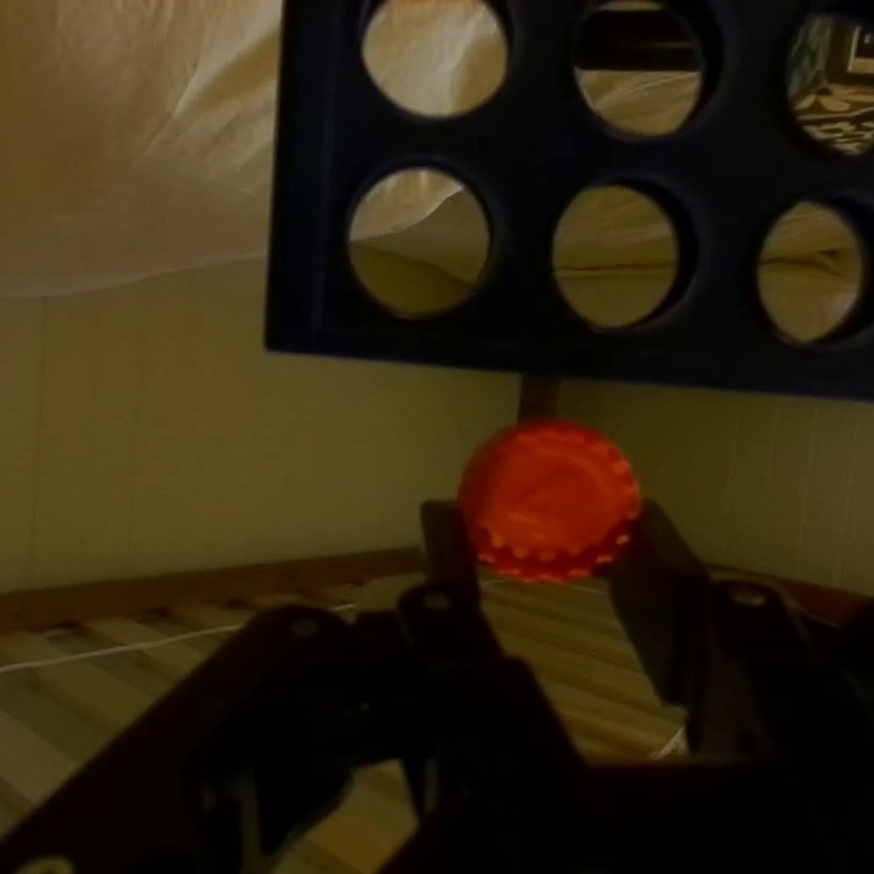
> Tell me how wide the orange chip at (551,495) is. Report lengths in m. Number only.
0.033
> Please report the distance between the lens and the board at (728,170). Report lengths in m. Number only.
0.146
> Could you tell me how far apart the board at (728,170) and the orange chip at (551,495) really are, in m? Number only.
0.062
